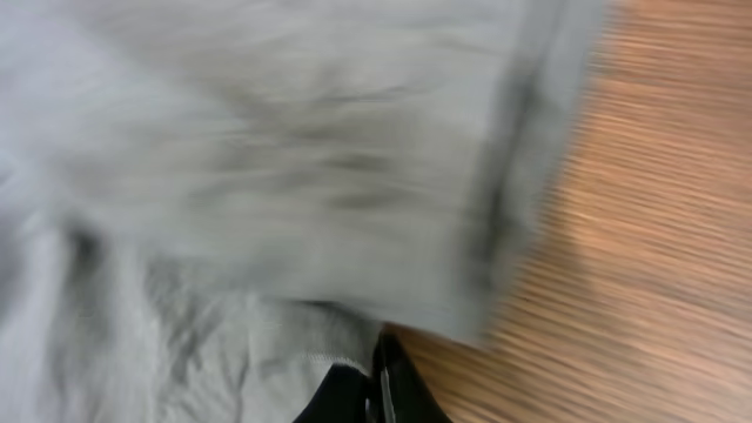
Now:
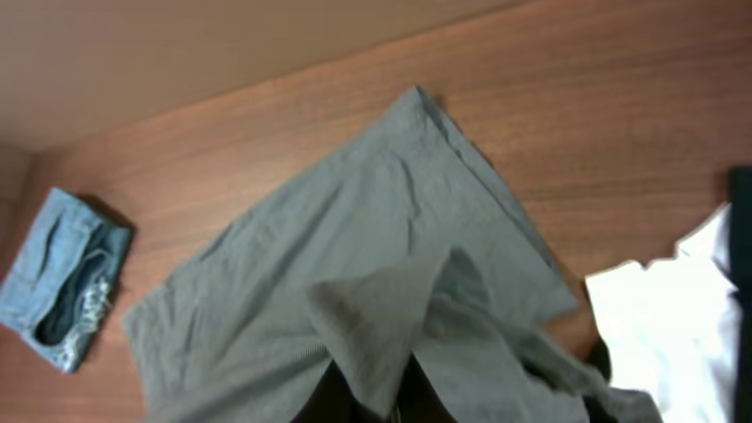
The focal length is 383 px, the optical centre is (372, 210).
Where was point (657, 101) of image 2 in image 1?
out of view
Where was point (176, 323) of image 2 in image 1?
out of view
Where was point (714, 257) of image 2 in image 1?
out of view
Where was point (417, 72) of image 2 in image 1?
out of view
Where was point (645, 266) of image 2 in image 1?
out of view
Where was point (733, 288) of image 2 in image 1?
out of view
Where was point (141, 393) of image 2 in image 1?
out of view
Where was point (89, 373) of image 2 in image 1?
out of view
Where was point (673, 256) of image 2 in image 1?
out of view
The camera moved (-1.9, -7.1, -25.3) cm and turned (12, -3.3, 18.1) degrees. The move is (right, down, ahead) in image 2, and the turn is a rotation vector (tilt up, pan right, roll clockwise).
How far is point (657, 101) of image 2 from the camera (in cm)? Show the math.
Match in image 1: out of view, so can't triangulate
Depth by eye ≈ 34.1 cm
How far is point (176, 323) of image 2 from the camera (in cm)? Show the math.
Match in image 1: out of view, so can't triangulate
Depth by eye ≈ 50.4 cm
